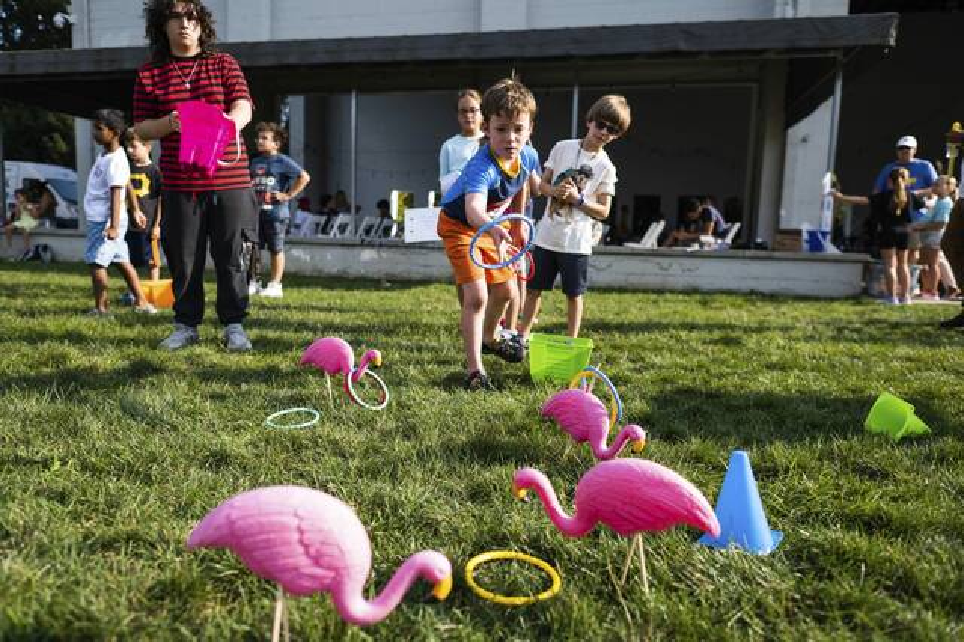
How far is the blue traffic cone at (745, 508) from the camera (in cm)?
191.5
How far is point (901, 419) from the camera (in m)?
2.844
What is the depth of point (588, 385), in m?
2.911
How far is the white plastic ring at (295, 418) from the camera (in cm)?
283.3
